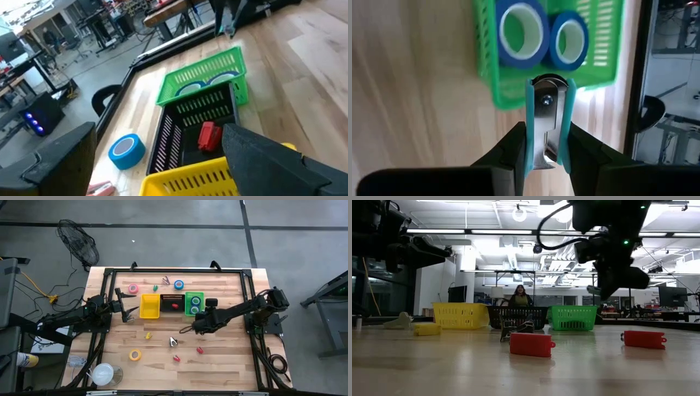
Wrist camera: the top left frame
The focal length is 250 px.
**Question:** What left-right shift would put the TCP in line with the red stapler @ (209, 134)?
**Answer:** 8.5 cm right.

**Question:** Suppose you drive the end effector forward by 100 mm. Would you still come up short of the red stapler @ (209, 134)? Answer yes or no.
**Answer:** Yes.

